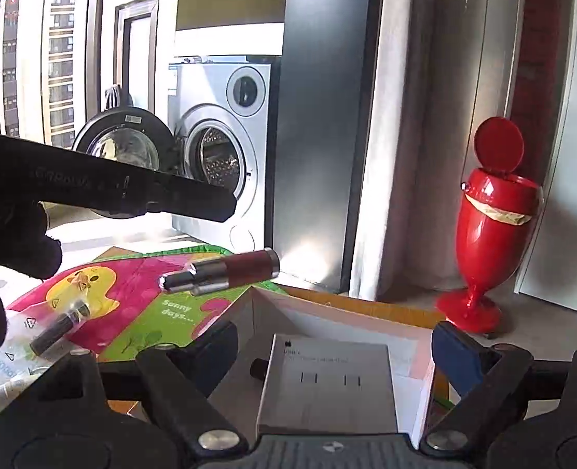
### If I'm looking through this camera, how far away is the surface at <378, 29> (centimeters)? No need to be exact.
103

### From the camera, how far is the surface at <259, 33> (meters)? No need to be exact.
1.28

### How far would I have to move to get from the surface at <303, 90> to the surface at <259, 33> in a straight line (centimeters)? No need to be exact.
30

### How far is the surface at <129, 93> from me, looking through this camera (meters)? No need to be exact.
1.92

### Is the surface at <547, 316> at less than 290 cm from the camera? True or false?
true

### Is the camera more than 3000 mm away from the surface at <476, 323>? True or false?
false

